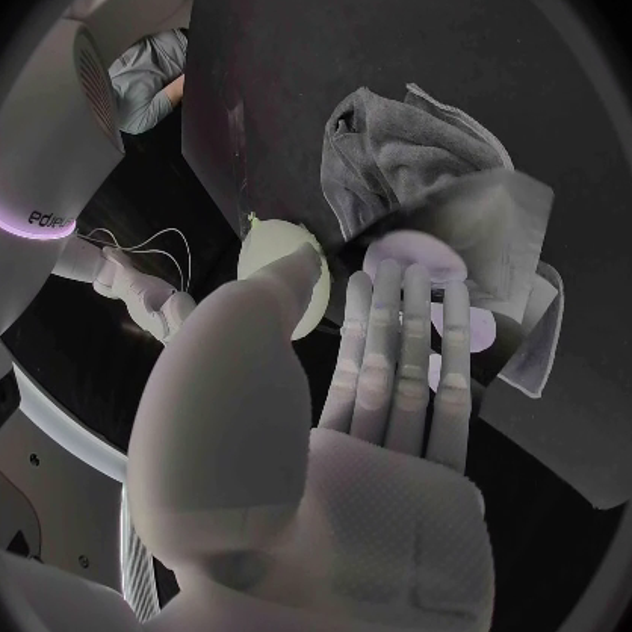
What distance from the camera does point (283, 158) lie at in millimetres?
257

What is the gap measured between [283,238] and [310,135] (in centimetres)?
12.8

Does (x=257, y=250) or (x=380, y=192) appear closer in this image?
(x=380, y=192)

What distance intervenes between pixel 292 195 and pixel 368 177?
0.169 metres

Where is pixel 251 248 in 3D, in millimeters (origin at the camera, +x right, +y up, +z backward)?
(-99, 85, -303)

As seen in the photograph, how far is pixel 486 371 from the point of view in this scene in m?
0.206

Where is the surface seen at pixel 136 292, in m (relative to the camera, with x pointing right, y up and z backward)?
(-0.396, 0.050, -0.348)

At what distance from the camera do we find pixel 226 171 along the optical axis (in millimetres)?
448

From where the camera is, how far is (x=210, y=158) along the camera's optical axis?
0.446 meters

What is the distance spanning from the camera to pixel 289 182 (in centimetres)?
28.5

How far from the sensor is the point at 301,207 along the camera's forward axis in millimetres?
307

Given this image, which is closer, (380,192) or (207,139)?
(380,192)

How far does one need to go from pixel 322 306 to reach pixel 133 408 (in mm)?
1447

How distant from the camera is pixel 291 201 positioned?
1.033ft

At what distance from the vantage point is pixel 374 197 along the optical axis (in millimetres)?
182

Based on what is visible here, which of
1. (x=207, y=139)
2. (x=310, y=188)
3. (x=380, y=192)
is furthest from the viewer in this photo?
(x=207, y=139)

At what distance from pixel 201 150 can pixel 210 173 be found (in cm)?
7.0

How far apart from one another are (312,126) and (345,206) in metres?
0.083

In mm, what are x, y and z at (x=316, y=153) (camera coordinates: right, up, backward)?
(2, 155, -217)

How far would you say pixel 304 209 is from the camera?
12.01 inches

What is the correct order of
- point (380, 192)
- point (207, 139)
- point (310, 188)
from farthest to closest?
1. point (207, 139)
2. point (310, 188)
3. point (380, 192)

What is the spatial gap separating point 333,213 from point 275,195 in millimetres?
125
